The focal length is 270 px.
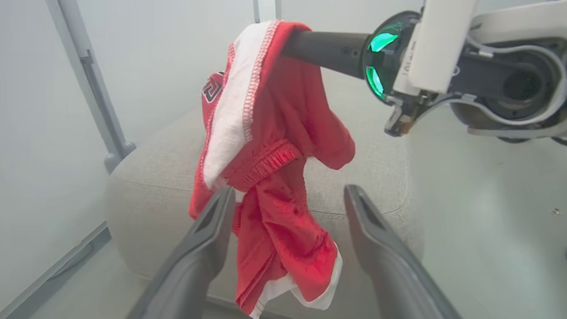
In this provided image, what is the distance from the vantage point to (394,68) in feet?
0.49

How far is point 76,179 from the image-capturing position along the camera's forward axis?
69.3 centimetres

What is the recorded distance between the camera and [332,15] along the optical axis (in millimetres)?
1350

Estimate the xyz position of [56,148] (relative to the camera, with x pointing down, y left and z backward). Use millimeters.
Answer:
(-26, 529, -641)

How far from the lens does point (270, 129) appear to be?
20.2 centimetres

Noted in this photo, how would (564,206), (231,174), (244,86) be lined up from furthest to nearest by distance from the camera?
(564,206) → (231,174) → (244,86)

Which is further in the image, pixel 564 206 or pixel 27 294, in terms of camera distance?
pixel 564 206

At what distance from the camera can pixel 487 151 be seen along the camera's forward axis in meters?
1.14

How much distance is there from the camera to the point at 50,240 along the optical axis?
2.091 feet

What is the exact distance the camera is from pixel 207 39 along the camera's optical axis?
3.772 feet

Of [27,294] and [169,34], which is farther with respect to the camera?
[169,34]

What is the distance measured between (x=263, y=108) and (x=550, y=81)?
0.531ft

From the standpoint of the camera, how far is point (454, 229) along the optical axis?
0.77 meters

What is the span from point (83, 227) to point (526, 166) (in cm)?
154.8

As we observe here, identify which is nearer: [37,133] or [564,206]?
[37,133]

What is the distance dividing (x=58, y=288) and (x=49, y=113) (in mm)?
439

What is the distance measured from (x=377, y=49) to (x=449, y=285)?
2.210 feet

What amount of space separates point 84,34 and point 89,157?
306 millimetres

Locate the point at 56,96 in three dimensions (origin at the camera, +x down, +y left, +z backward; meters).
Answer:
(-0.145, 0.519, -0.632)

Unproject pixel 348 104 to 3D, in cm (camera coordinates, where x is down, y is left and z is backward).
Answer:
(-12.6, -15.1, -63.3)

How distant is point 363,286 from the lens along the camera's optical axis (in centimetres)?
37.5

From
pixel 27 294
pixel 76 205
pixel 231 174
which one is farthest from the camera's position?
pixel 76 205

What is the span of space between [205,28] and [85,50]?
539mm
